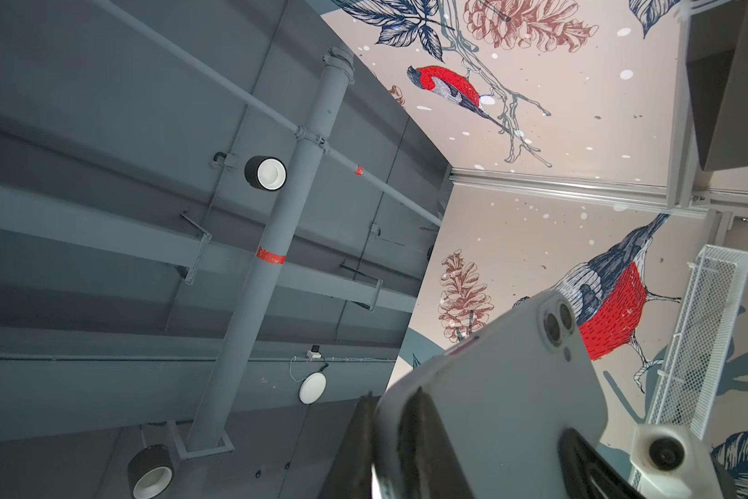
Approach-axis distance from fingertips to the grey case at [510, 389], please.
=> 24 mm
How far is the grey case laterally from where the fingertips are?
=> 47 mm to the right
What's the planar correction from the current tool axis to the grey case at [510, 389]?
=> 47 mm to the right / 20 mm down
